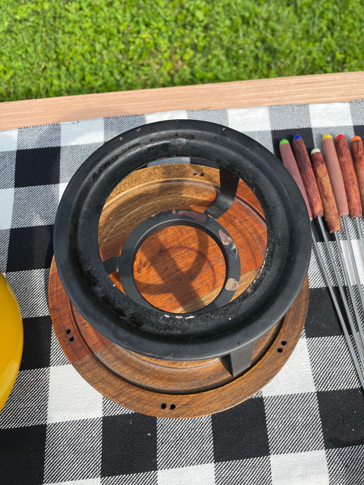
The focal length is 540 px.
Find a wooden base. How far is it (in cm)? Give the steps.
Position in the image: (175, 297)
Edge pixels: (167, 415), (185, 166)
Size in the image = √((185 − 167)² + (415 − 166)²) = 250 px
Physical size ≈ 21.2 cm
Distance from the camera = focal length × physical size / size in the image = 540 × 21.2 / 250 = 45.8 cm
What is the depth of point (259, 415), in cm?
45.6
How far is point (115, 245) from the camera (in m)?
0.472
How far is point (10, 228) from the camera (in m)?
0.522
